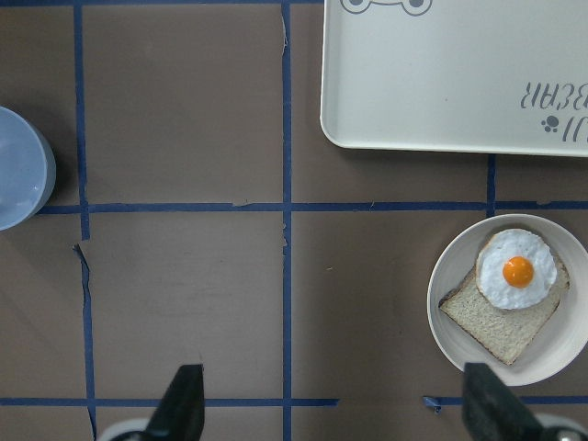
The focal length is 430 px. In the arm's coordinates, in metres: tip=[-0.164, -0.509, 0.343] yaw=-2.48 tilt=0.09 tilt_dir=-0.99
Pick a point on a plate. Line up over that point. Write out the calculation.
Plate: at (455, 344)
Spot straight below the gripper: (307, 263)
Offset right in the image ≈ 0.171 m
Offset up in the image ≈ -0.099 m
Image right, in the arm's axes = (cos(yaw), sin(yaw)) = (cos(-2.48), sin(-2.48)) = (-0.789, -0.614)
Image up, in the arm's axes = (-sin(yaw), cos(yaw)) = (0.614, -0.789)
Move = offset right × image right + offset up × image up = 0.171 × (-0.789, -0.614) + (-0.099) × (0.614, -0.789) = (-0.196, -0.027) m
Goal = tip + move = (-0.164, -0.509) + (-0.196, -0.027) = (-0.360, -0.536) m
Distance to move = √((-0.196)² + (-0.027)²) = 0.198 m
Lined up before moving (within 0.02 m)? 0.198 ≥ 0.02, so no
